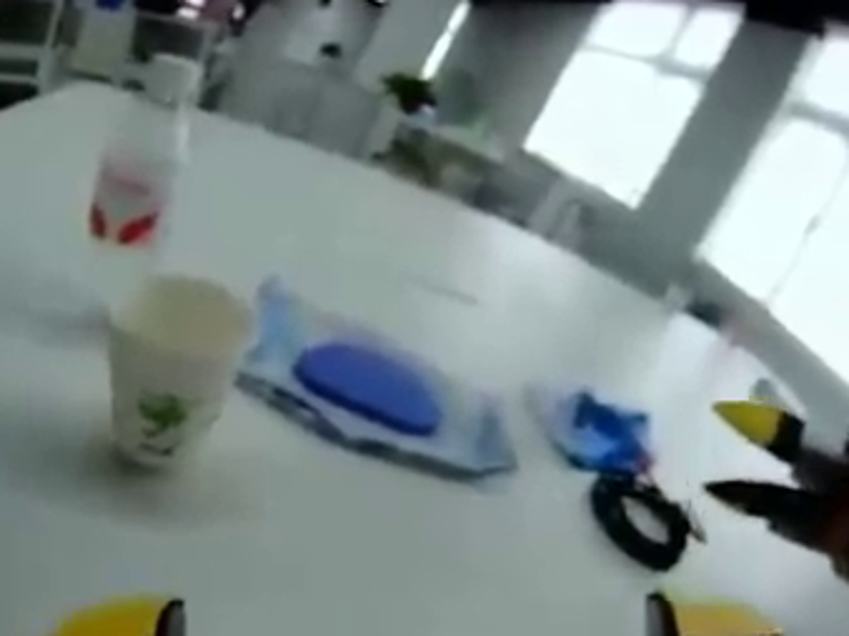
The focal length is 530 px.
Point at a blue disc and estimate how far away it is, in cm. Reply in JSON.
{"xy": [356, 379], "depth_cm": 37.5}
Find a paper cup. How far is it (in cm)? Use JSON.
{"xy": [194, 321], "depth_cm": 25.4}
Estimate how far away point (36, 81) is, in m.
1.892
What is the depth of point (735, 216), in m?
2.444
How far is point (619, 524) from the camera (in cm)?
37.5
